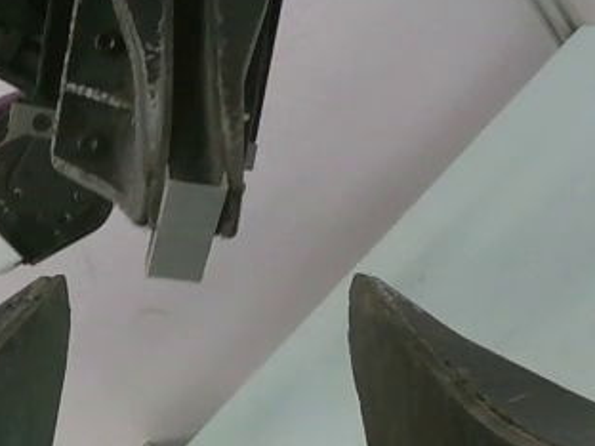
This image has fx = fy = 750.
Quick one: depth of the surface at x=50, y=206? 33.2 centimetres from the camera.
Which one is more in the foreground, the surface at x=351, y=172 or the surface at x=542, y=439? The surface at x=542, y=439, it seems.
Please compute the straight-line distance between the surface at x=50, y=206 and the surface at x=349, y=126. My estimate is 57.6 centimetres.
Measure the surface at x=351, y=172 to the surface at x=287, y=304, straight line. It's about 17.2 centimetres.
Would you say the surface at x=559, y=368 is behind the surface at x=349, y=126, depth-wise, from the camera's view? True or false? false
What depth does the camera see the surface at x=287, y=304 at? Close to 88.9 centimetres.
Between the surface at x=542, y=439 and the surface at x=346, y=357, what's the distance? Looks like 70.7 centimetres.
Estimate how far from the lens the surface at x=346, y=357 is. 76.9 centimetres, roughly.
